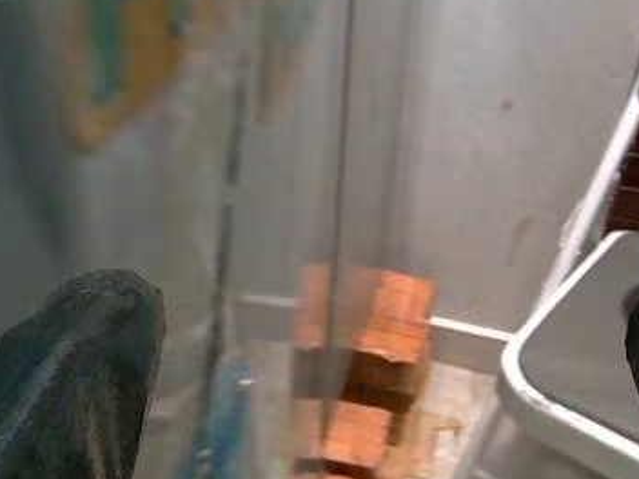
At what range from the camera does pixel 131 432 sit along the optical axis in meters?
0.091

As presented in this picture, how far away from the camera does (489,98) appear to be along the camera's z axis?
39.46 inches

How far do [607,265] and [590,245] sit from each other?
0.045 metres

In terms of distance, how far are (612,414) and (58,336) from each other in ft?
2.152

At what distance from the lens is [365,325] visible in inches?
39.95

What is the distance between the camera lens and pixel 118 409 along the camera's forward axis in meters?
0.084

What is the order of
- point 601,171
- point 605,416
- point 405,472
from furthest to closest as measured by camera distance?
point 405,472, point 601,171, point 605,416

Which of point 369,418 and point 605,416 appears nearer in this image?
point 605,416

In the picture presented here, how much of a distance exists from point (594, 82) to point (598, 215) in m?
0.215

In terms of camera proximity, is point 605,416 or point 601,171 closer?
point 605,416

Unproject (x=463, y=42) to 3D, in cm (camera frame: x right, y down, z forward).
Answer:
(19.3, -26.2, 97.4)

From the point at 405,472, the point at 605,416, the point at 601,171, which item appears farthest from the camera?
the point at 405,472

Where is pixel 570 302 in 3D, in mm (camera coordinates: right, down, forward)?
(272, 68, 782)

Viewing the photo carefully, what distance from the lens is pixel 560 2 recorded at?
3.016 ft

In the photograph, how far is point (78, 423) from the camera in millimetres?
72

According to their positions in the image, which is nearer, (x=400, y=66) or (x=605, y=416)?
(x=605, y=416)

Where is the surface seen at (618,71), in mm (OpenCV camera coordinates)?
(387, -218, 939)

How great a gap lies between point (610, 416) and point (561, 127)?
47.5cm

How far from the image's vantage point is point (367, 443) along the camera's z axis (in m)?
0.868

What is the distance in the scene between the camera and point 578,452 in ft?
2.119

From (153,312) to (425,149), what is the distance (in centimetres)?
99.6

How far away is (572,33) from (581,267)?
313 mm

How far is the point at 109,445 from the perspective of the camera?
8.2cm
